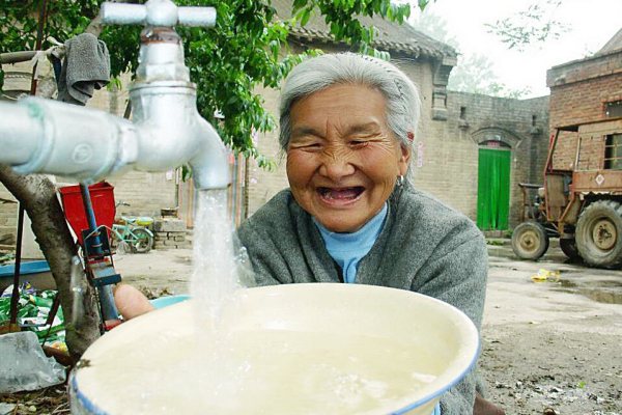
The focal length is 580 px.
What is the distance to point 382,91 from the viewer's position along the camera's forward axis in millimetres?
1566

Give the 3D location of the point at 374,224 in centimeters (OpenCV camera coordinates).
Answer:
(18, 5, 165)

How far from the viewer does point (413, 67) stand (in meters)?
13.5

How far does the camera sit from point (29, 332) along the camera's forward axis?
8.98 ft

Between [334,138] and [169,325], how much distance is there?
27.7 inches

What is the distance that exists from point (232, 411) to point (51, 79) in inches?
94.0

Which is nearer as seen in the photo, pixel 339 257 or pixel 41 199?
pixel 339 257

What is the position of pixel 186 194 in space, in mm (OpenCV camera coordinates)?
(-2446, -254, 11312)

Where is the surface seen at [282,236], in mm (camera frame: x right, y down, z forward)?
(-85, 85, 1721)

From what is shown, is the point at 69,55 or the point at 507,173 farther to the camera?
the point at 507,173

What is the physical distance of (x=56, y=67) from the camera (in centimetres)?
266

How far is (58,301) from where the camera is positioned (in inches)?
120

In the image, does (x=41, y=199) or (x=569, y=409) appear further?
(x=569, y=409)

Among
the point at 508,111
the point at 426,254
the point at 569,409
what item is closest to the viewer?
the point at 426,254

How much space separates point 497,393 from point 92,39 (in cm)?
284

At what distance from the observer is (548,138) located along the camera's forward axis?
14.7 meters

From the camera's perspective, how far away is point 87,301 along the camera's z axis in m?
2.71

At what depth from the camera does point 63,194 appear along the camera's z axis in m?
2.80

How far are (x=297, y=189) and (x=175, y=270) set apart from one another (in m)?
6.20

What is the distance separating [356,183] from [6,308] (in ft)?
10.6

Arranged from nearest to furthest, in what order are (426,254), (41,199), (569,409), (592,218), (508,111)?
(426,254), (41,199), (569,409), (592,218), (508,111)

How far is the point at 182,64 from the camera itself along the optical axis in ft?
2.47

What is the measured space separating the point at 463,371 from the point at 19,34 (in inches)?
186
